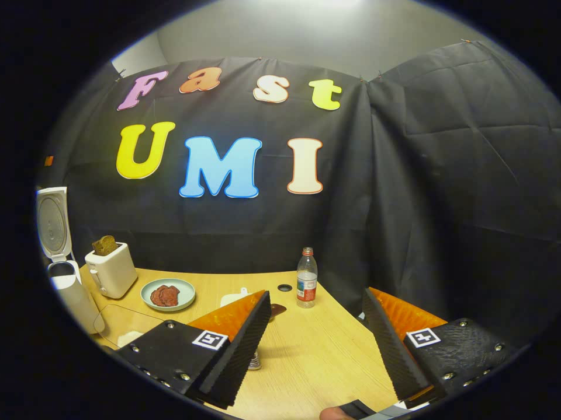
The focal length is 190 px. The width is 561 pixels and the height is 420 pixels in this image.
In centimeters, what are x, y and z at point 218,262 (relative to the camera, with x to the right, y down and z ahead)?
(-28.9, 26.3, 79.2)

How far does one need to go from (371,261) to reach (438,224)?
0.348 meters

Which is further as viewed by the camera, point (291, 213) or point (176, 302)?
point (291, 213)

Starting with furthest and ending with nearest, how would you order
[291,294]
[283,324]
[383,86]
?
1. [383,86]
2. [291,294]
3. [283,324]

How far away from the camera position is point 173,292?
489mm

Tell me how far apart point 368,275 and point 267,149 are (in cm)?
80.8

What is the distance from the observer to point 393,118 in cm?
69.4

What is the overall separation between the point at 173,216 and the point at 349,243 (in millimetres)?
812

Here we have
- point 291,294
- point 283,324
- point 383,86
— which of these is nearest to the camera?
point 283,324

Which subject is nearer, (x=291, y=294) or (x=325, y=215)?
(x=291, y=294)

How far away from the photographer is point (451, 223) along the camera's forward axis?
44.8 cm

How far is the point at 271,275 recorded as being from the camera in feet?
2.434

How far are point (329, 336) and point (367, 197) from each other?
2.224ft

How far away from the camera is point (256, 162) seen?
2.679 ft

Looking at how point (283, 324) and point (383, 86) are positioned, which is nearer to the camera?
point (283, 324)

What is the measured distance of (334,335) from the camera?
0.347 m

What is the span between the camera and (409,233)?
1.980 ft

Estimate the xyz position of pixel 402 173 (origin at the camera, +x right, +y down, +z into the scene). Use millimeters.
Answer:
(511, -184, 662)

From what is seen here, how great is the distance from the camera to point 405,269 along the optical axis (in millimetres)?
573

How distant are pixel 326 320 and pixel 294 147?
2.627ft

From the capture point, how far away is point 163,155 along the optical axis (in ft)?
2.370

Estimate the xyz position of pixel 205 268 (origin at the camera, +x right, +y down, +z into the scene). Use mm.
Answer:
(-355, 296, 781)

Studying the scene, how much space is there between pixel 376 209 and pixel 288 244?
0.432 m
